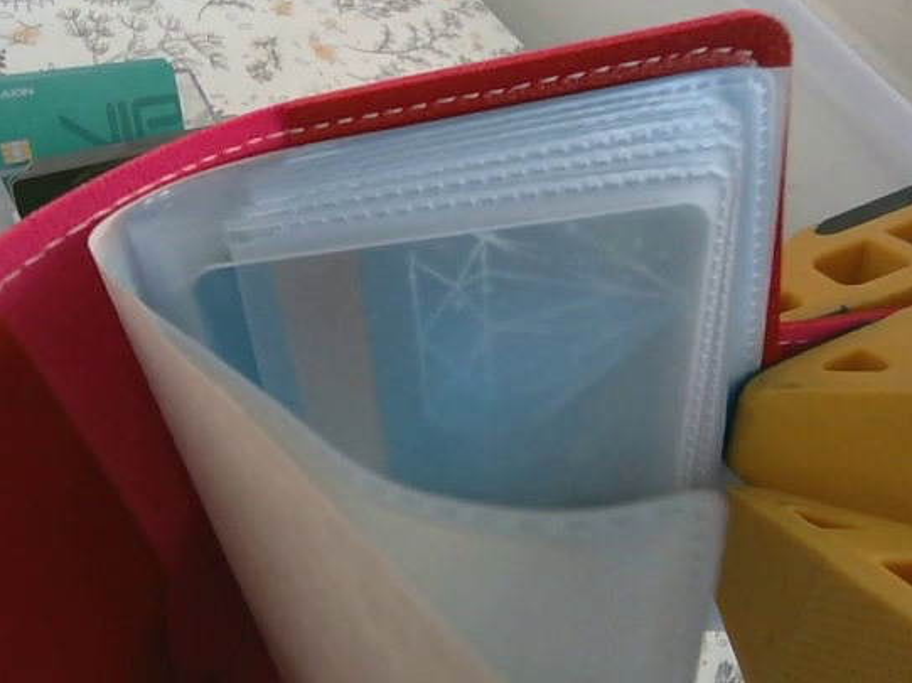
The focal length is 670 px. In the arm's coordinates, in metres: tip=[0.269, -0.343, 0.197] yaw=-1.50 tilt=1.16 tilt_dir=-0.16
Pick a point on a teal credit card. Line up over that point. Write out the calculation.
Teal credit card: pixel (51, 113)
Spot straight below the gripper: (382, 525)
Offset right in the picture ≈ -0.085 m
Offset up in the picture ≈ 0.185 m
Picture right, in the arm's axes = (cos(yaw), sin(yaw)) = (cos(-1.50), sin(-1.50)) = (0.071, -0.997)
Picture up, in the arm's axes = (-sin(yaw), cos(yaw)) = (0.997, 0.071)
Move = offset right × picture right + offset up × picture up = -0.085 × (0.071, -0.997) + 0.185 × (0.997, 0.071) = (0.178, 0.098) m
New position = tip + move = (0.269, -0.343) + (0.178, 0.098) = (0.447, -0.245) m
Distance to move = √(0.178² + 0.098²) = 0.203 m
Lined up already (within 0.02 m)? 0.203 ≥ 0.02, so no
